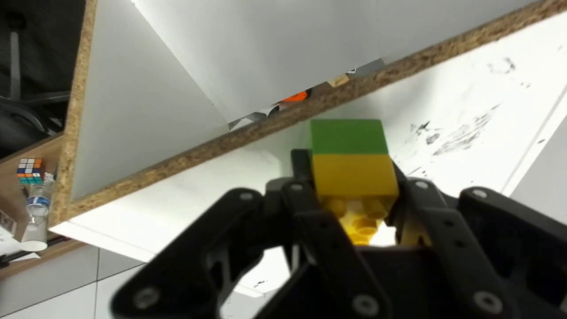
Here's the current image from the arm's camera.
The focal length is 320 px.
Range to the surface at 467,197? Measure in inches. Round it. Just the number.
Answer: 5
Camera distance of the surface at 73,43? Measure in inches. Round it. Just the number.
Answer: 55
Would you say the surface at 368,301 or the surface at 111,78 is farther from the camera?
Answer: surface at 111,78
how far away is the surface at 418,273 from the camera in this shot
Measure in inches. Round it. Just the number.
Answer: 3
The surface at 187,285 closer than the surface at 429,102? Yes or no?
Answer: Yes.
What's the as-the-crow-flies distance from the surface at 418,273 to the surface at 111,78? Measure in inches. Round it. Just the number.
Answer: 10
Now find how far the surface at 429,102 is from the surface at 368,301. Measure in inches. Round it. Just the number.
Answer: 5
How distant is the surface at 73,43 from the surface at 467,197? Measure in inches. Round it. Just the number.
Answer: 67
